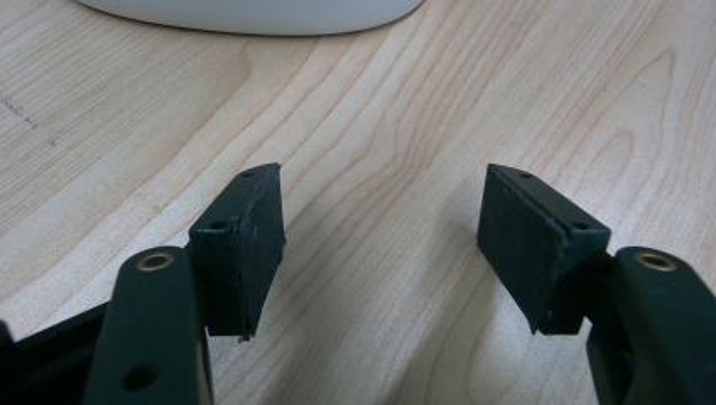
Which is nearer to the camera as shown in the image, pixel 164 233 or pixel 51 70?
pixel 164 233

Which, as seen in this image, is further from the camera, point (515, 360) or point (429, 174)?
point (429, 174)

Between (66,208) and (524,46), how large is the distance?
17.1cm

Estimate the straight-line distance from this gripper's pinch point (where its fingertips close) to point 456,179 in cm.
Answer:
2.4

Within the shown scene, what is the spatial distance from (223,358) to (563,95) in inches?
5.57

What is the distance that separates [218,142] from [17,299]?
70 millimetres

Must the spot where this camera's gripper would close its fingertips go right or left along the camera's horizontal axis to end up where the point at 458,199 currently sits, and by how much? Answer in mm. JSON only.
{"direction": "right", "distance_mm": 21}

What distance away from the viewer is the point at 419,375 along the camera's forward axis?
0.092m

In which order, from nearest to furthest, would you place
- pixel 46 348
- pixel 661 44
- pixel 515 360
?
pixel 46 348, pixel 515 360, pixel 661 44

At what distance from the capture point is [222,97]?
5.15 inches

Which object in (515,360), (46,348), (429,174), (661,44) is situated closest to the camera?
(46,348)

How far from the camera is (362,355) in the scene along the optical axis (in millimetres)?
94

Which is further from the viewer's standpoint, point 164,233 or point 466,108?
point 466,108

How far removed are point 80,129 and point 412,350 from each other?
0.130 metres

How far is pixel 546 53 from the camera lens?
143mm

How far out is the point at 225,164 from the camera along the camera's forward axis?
0.390ft

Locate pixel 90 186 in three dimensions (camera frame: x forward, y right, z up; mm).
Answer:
(115, -85, 5)

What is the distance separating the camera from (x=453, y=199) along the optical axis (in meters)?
0.114

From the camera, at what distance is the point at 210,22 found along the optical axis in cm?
13.9

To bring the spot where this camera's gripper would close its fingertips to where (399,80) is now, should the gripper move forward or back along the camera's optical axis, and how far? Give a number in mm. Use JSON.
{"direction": "forward", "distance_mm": 24}

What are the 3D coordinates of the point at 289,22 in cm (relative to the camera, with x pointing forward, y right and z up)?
(13.7, -2.6, 6.8)

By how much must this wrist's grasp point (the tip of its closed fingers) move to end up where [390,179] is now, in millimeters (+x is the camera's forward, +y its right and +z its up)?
(6, 1, 9)

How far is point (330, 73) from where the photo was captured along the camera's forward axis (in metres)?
0.136

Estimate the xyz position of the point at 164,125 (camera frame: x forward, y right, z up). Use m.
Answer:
(0.125, -0.066, 0.027)

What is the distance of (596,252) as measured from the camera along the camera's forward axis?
0.203 feet

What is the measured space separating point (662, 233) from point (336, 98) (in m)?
0.112
